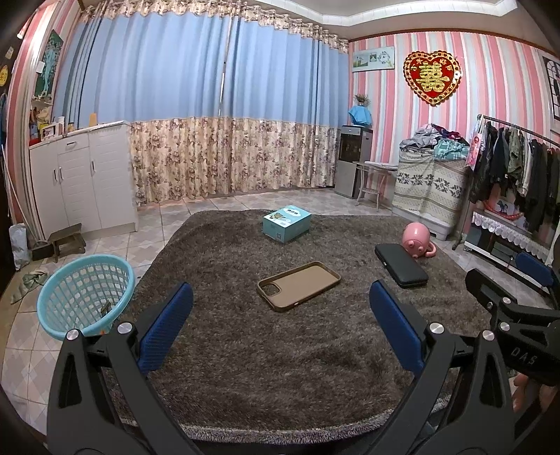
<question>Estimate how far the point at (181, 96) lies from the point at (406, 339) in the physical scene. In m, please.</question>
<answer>2.52 metres</answer>
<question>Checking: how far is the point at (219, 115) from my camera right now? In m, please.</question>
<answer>2.16 metres</answer>
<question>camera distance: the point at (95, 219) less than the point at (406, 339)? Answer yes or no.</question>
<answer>no</answer>
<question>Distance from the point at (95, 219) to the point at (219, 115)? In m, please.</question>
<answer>1.69 metres</answer>
